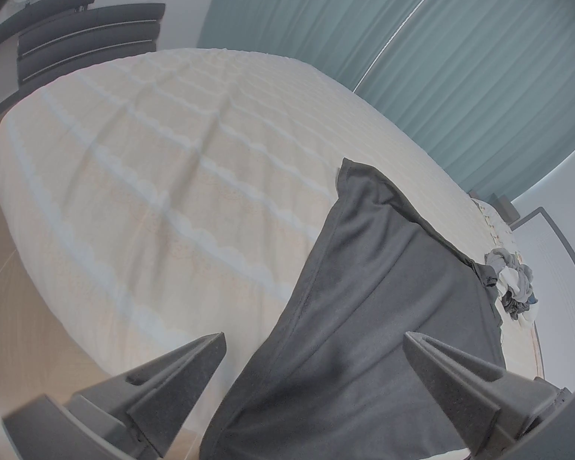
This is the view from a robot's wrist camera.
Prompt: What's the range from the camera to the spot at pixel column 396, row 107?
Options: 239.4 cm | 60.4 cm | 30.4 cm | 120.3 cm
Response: 120.3 cm

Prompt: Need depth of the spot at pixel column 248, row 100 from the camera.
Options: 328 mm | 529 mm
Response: 328 mm

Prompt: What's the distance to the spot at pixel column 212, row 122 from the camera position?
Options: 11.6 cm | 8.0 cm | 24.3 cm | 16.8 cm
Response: 24.3 cm

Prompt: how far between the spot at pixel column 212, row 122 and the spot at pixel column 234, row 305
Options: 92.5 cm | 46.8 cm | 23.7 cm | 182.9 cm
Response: 23.7 cm

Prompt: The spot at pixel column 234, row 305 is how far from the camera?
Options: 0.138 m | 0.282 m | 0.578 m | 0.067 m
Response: 0.138 m

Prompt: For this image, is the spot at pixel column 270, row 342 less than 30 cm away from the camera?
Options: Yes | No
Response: Yes

